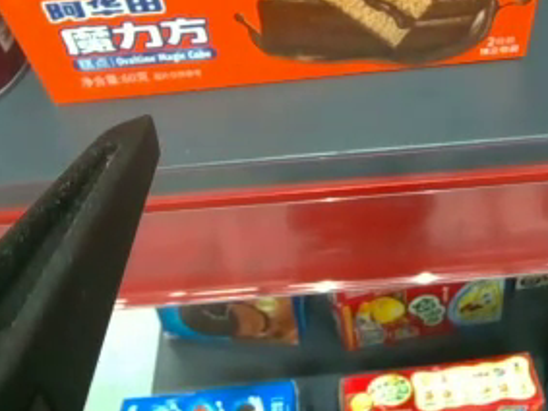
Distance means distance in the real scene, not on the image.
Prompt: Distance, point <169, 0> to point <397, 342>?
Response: About 0.434 metres.

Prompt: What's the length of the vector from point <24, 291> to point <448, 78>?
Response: About 0.163 metres.

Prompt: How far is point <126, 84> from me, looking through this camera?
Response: About 0.225 metres.

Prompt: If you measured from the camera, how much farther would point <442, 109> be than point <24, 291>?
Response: About 0.113 metres.

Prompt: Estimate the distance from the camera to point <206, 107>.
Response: About 0.220 metres.

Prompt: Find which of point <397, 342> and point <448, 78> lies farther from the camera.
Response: Point <397, 342>.

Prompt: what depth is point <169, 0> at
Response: About 0.197 metres.

